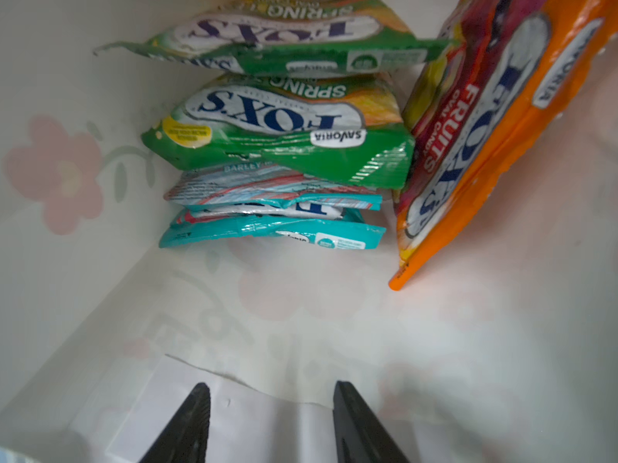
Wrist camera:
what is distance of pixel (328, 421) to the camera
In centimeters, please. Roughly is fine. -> Depth: 12cm.
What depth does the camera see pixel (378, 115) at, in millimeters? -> That's 156mm.
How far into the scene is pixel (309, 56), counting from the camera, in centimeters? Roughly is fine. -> That's 13cm.
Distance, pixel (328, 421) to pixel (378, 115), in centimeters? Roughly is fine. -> That's roughly 15cm.
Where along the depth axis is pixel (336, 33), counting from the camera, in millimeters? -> Pixel (336, 33) sits about 143mm away.
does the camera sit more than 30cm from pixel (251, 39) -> No
